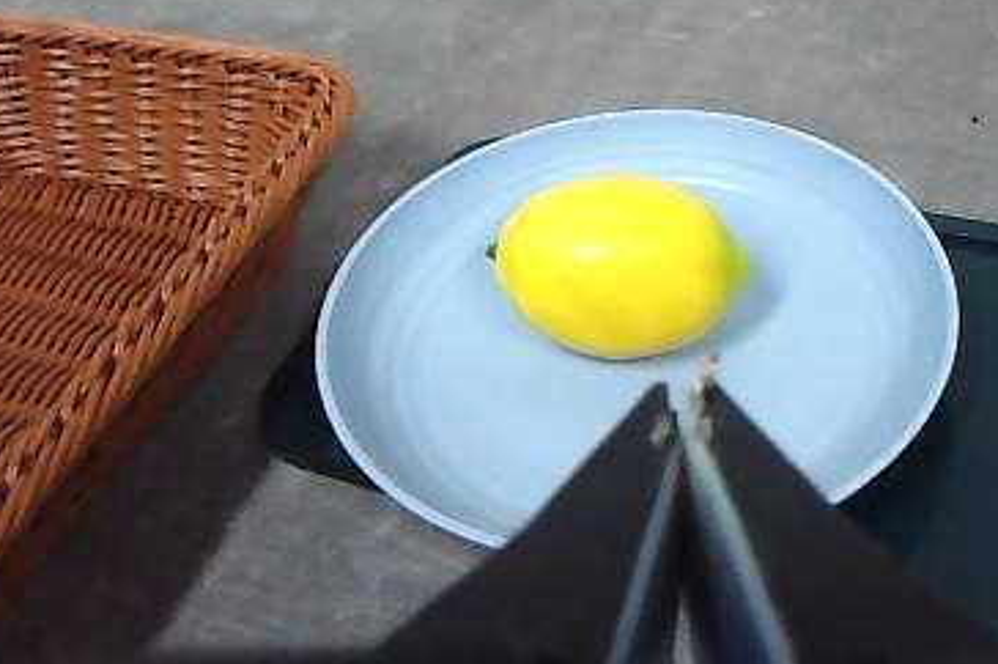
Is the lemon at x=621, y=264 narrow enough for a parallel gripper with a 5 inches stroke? yep
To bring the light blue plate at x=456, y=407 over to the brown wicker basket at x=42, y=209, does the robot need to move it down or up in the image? up
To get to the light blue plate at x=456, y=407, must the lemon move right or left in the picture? left
